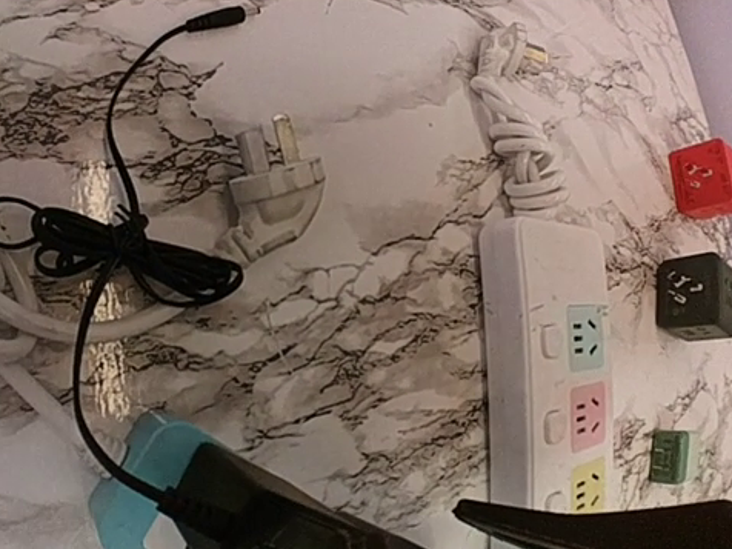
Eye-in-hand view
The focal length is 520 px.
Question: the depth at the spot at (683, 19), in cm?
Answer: 55.6

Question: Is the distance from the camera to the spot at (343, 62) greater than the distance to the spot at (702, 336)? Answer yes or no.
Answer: No

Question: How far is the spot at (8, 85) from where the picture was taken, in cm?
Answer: 15.0

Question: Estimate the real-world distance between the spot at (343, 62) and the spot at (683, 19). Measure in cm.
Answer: 59.9

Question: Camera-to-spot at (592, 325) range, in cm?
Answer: 26.0

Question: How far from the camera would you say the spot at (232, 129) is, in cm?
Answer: 19.8

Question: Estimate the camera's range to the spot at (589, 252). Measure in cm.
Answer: 26.6

